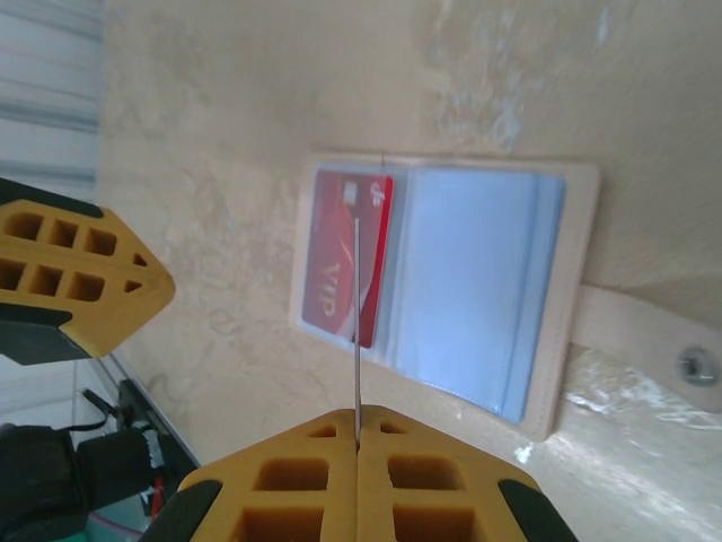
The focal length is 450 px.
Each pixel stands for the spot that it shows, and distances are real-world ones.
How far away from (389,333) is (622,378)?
100 millimetres

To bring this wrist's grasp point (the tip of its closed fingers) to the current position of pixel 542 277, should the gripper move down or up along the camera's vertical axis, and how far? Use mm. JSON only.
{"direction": "up", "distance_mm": 31}

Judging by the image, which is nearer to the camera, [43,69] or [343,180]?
[343,180]

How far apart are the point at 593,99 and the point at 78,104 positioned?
2.029 ft

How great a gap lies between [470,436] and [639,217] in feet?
0.37

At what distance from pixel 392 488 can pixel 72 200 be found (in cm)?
16.2

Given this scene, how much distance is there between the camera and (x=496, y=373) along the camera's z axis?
0.586 feet

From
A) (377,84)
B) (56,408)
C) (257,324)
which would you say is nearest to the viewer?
(377,84)

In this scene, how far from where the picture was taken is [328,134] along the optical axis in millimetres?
251

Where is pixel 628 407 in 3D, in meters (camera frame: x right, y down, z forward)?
(0.093, 0.048, 0.151)

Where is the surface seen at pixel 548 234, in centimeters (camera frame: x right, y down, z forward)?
(7.0, -1.3, 16.4)

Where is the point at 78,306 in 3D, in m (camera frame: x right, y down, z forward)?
(-0.096, 0.013, 0.151)

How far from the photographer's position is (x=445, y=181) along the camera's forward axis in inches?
7.61

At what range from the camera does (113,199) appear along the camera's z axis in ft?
1.70

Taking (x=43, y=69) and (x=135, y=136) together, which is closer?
(x=135, y=136)

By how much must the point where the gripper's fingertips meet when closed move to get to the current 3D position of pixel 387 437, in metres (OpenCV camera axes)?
(0.004, -0.005, -0.017)

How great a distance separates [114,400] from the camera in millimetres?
537

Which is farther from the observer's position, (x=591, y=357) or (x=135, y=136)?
(x=135, y=136)

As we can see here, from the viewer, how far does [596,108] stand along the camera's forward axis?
0.15 m

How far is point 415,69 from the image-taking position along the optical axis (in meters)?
0.21

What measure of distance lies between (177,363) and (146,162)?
0.20 meters

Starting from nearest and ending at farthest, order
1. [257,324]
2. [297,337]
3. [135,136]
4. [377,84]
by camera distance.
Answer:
[377,84] < [297,337] < [257,324] < [135,136]

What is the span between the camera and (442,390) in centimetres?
19.9

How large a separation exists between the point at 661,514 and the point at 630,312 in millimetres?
67

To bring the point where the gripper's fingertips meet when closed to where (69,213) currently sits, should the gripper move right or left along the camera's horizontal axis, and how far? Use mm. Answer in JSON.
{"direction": "left", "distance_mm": 107}

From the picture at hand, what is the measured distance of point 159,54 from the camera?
410 mm

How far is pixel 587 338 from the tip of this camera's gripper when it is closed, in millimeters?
105
